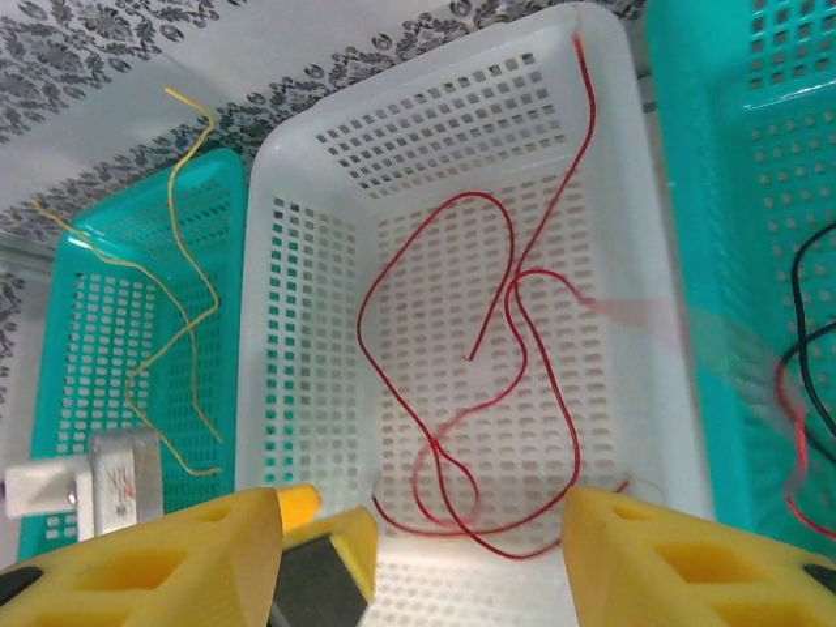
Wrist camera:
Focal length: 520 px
Is the white basket at pixel (486,114) left or right of the gripper, and by how much (meters)? No need to be exact.
0.05 meters to the right to line up with the white basket at pixel (486,114).

What is the depth value of the white basket at pixel (486,114) (meters)? No need to be exact.
Estimated at 0.34 meters.

From the gripper's perspective, how far above or below its aim is the white basket at pixel (486,114) (meters)? No need to be exact.
0.05 meters up in the wrist view.

